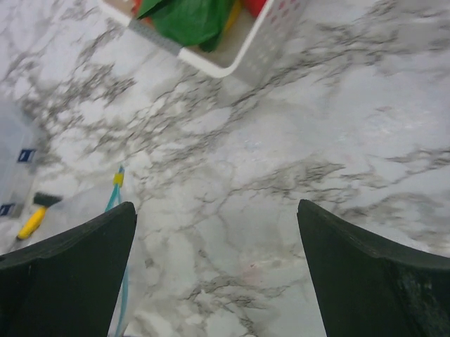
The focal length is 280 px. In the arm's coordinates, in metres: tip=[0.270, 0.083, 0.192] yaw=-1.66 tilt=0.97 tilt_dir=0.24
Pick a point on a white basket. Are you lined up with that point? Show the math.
White basket: at (249, 48)
Where the gripper would land if lowered vertically: (289, 190)
Gap right in the picture ≈ -0.015 m
Gap up in the picture ≈ 0.130 m
Picture right, in the arm's axes = (cos(yaw), sin(yaw)) = (cos(-1.66), sin(-1.66)) = (-0.089, -0.996)
Picture up, in the arm's axes = (-sin(yaw), cos(yaw)) = (0.996, -0.089)
Move = gap right · picture right + gap up · picture up = -0.015 · (-0.089, -0.996) + 0.130 · (0.996, -0.089) = (0.131, 0.003) m
New position = tip + move = (0.270, 0.083) + (0.131, 0.003) = (0.401, 0.086) m
Length of the move = √(0.131² + 0.003²) = 0.131 m
Lined up (within 0.02 m)? 0.131 ≥ 0.02, so no
